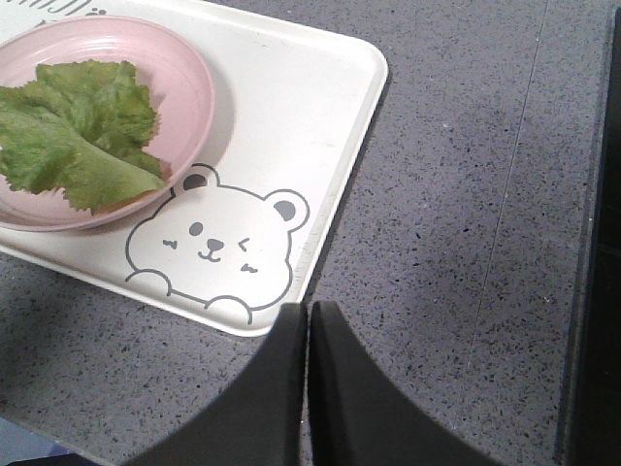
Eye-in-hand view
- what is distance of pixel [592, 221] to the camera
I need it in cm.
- 32.4 centimetres
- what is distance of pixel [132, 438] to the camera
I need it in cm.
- 26.1 centimetres
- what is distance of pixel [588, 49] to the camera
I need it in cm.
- 41.1 centimetres
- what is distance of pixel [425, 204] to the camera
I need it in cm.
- 33.3 centimetres
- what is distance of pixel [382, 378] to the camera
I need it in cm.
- 8.2 centimetres
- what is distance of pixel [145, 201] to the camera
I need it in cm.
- 30.2 centimetres
